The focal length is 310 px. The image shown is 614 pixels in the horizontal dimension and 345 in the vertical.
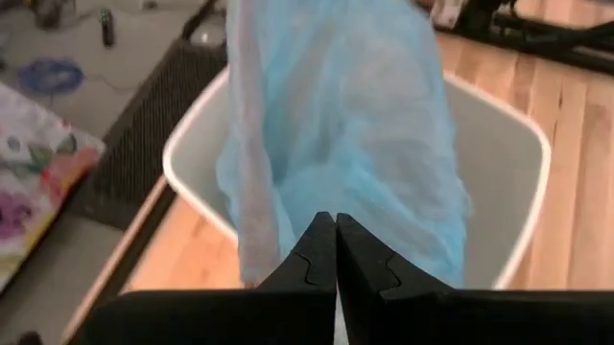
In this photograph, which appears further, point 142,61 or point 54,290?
point 142,61

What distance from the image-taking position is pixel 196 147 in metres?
0.218

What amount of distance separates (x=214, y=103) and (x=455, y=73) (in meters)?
0.505

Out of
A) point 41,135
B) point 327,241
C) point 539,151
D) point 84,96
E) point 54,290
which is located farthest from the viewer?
point 84,96

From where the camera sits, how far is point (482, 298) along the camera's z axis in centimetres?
3.5

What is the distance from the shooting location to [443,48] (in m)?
0.594

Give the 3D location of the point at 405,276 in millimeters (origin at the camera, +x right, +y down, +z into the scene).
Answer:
(20, 21, 63)

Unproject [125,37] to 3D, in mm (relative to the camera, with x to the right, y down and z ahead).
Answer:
(-1079, -809, 1802)

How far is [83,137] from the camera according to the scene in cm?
115.3

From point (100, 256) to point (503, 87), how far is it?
1484 millimetres

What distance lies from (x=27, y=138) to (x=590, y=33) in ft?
4.804

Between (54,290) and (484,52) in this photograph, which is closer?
(484,52)

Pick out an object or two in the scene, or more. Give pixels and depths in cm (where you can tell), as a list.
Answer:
- bag [355, 125]
- bin [523, 211]: 19.3 cm

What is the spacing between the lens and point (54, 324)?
117.7cm

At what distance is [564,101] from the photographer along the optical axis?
538 mm

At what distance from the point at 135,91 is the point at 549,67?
5.764ft

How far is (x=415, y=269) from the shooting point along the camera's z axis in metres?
0.066

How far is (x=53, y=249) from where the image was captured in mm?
1282
